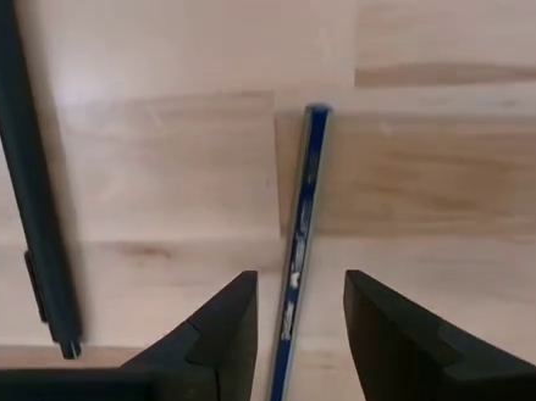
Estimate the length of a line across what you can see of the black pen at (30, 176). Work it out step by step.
True size ≈ 1.1 cm
Edges: (12, 181), (48, 172)
Size in the image = √((48 − 12)² + (181 − 172)²) = 37 px
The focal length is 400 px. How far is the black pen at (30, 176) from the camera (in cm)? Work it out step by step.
Depth = focal length × true size ÷ size in the image = 400 × 1.1 ÷ 37 = 11.9 cm
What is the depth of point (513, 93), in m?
0.102
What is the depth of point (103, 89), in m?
0.109
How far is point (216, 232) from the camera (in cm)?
12.4
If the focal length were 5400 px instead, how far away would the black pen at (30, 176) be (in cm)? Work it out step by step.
Depth = focal length × true size ÷ size in the image = 5400 × 1.1 ÷ 37 = 160.5 cm
